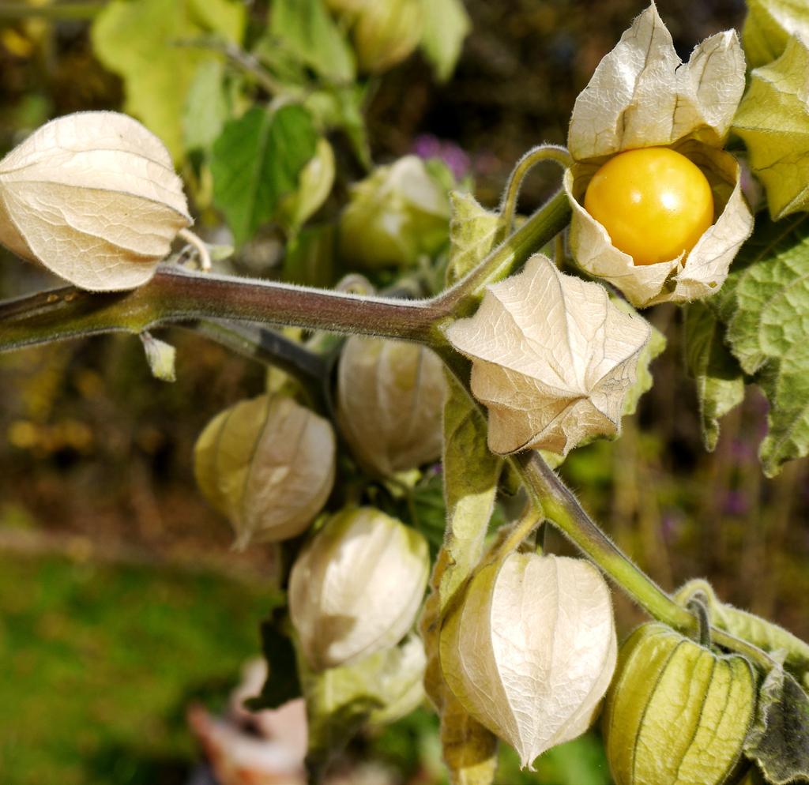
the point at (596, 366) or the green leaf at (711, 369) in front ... The point at (596, 366)
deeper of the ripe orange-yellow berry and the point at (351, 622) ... The point at (351, 622)
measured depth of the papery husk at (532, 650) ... 23 cm
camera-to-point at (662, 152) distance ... 23 cm
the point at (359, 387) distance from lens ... 29 cm
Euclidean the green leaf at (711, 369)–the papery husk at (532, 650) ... 6 cm
